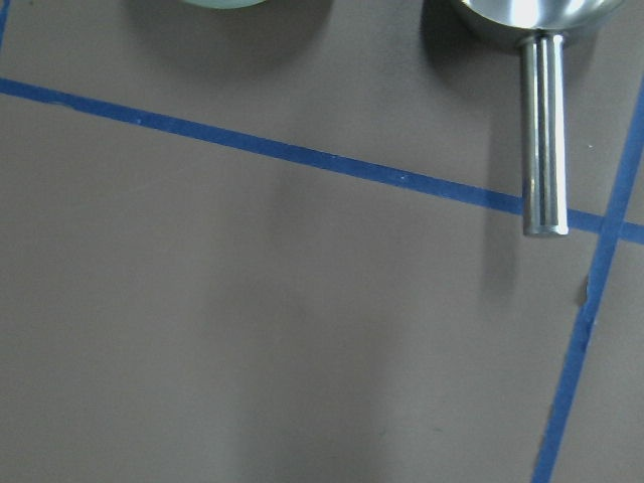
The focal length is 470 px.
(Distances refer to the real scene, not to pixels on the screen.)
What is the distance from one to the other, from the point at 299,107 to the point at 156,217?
0.374ft

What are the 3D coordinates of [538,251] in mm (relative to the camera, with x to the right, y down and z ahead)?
(123, 6, 265)

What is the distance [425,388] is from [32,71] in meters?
0.322

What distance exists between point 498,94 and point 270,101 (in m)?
0.134

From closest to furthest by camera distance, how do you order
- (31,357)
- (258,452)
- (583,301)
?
(583,301) → (258,452) → (31,357)

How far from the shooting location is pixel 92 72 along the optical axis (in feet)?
0.984

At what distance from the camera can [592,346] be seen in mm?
262

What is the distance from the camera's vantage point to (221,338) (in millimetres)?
291

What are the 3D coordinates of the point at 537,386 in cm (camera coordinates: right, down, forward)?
(12.3, 8.4, 26.6)

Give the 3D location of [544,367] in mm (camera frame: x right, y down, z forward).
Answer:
(127, 73, 266)

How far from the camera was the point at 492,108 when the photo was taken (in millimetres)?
267

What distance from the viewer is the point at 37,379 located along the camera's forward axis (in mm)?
309

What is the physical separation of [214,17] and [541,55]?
19.1cm

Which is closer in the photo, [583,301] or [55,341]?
[583,301]

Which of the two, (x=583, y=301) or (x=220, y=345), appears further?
(x=220, y=345)

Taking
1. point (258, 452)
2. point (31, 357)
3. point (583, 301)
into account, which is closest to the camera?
point (583, 301)

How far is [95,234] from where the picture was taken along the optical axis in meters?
0.302

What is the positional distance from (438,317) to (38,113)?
288 mm

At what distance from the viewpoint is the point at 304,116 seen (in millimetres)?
282

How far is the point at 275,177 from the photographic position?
28.5 cm

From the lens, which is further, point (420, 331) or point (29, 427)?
point (29, 427)

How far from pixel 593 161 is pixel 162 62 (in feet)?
0.865

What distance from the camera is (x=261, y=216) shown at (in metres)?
0.287
